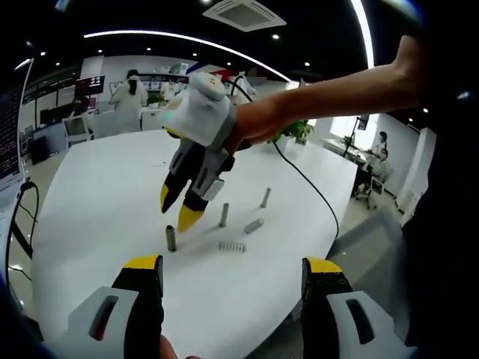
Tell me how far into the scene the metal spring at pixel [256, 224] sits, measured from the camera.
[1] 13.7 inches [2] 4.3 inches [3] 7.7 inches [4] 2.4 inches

1

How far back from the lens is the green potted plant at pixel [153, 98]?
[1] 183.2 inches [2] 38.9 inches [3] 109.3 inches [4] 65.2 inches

3

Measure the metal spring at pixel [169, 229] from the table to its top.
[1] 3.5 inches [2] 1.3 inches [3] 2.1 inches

3

